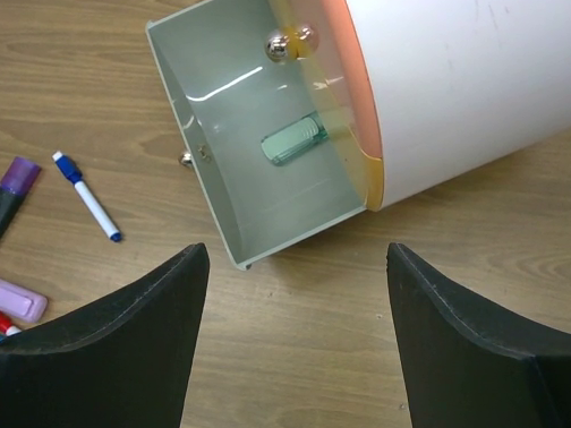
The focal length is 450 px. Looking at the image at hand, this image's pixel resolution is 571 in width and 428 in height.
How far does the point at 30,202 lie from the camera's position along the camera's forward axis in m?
0.442

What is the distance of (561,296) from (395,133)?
239mm

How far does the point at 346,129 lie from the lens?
225mm

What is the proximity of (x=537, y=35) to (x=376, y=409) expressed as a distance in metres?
0.276

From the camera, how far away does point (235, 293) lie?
0.380 meters

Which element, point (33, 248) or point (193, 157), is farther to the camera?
point (33, 248)

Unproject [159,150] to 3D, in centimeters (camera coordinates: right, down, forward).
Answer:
(-12.1, -6.2, 43.3)

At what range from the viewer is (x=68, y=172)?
42.9 centimetres

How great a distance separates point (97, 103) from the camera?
46.1cm

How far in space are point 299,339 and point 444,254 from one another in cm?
13.6

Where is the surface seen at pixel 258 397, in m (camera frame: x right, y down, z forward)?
(-0.020, 0.144, 0.354)

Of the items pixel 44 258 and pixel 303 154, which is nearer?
pixel 303 154

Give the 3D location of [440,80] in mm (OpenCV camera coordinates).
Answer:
(64, -55, 178)

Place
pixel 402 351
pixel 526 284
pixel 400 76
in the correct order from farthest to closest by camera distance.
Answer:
1. pixel 526 284
2. pixel 400 76
3. pixel 402 351

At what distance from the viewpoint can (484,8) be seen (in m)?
0.165

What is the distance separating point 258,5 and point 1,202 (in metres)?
0.300

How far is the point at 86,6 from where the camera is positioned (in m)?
0.503

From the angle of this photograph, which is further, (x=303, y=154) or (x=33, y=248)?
(x=33, y=248)

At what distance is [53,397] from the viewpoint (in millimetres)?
66

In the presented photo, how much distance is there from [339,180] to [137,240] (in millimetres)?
190

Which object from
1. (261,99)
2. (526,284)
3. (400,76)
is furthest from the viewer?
(261,99)

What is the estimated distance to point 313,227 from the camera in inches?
14.01

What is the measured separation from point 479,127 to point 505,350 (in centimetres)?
17.0
